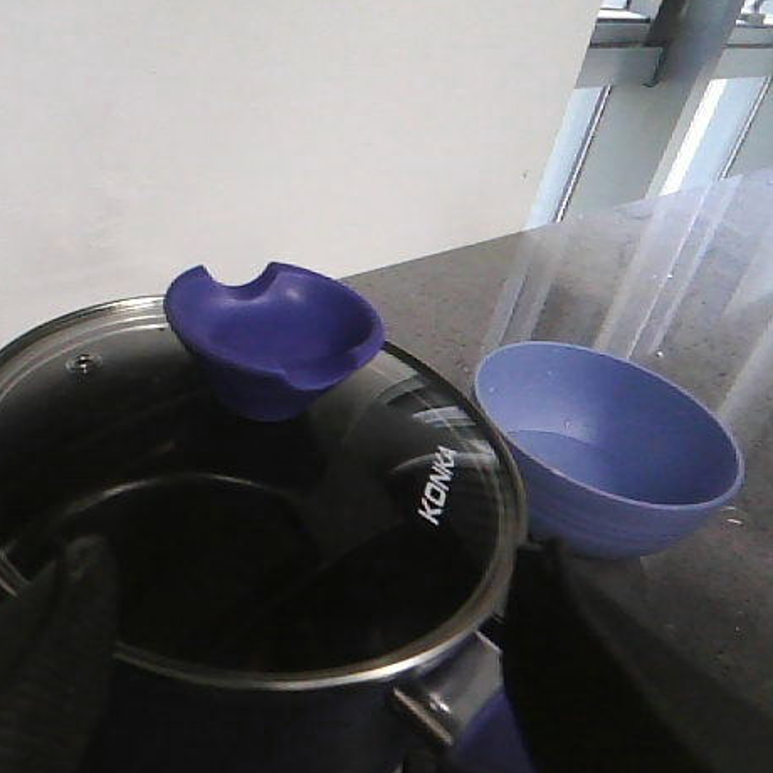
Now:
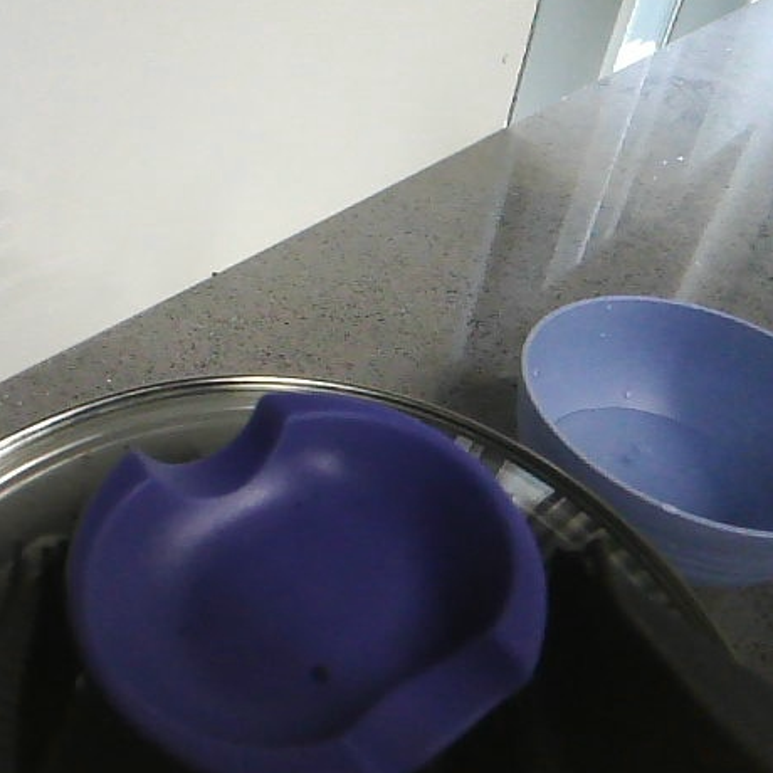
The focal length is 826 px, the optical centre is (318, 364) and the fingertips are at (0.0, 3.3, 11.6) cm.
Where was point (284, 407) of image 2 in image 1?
[278, 269]
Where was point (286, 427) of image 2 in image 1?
[278, 277]
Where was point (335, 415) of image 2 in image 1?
[303, 276]
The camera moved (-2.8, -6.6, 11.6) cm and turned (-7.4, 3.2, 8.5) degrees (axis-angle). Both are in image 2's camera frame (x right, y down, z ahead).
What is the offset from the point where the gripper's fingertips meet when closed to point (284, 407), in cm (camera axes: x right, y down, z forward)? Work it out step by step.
In image 1: (278, 269)
Lens distortion: small
With the camera's turn undone = (278, 269) rotated by (7.4, -3.2, -8.5) degrees = (208, 169)
Shift in y = 169 − 407 = -238 px
Pixels from centre = 169 − 364 = -195 px
Depth = (focal length × move down − pixels from centre × move ahead) / shift = (826 × (-6.6) − (-195) × 11.6) / (-238) = (-5451.6 − (-2262)) / (-238) = -3189.6 / (-238) = 13.4 cm
Right of the camera = (x − centre x) × depth / focal length = (284 − 318) × 13.4 / 826 = -0.6 cm
Down from the camera = (y − centre y) × depth / focal length = (407 − 364) × 13.4 / 826 = 0.7 cm
From the fingertips = (right, down, depth) − fingertips = (-0.6, 0.7, 13.4) − (0.0, 3.3, 11.6) = (-0.6, -2.6, 1.8) cm
Would the fingertips close on that exact spot? no
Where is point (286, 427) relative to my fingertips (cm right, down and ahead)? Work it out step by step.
In image 1: (278, 277)
Lens distortion: small
With the camera's turn undone = (278, 277) rotated by (7.4, -3.2, -8.5) degrees = (209, 177)
Shift in y = 177 − 427 = -250 px
Pixels from centre = 177 − 364 = -187 px
Depth = (focal length × move down − pixels from centre × move ahead) / shift = (826 × (-6.6) − (-187) × 11.6) / (-250) = (-5451.6 − (-2169.2)) / (-250) = -3282.4 / (-250) = 13.1 cm
Right of the camera = (x − centre x) × depth / focal length = (286 − 318) × 13.1 / 826 = -0.5 cm
Down from the camera = (y − centre y) × depth / focal length = (427 − 364) × 13.1 / 826 = 1.0 cm
From the fingertips = (right, down, depth) − fingertips = (-0.5, 1.0, 13.1) − (0.0, 3.3, 11.6) = (-0.5, -2.3, 1.5) cm
Would the fingertips close on that exact spot? no
